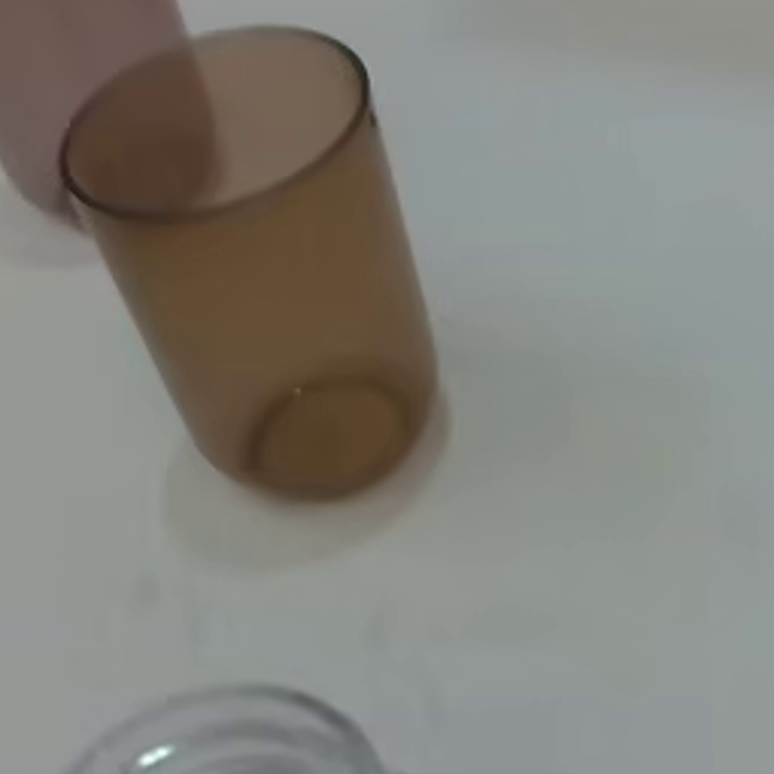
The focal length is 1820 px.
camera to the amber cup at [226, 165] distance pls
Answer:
16.4 in
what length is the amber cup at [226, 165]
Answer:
4.2 in
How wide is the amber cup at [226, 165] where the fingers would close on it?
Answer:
2.4 in
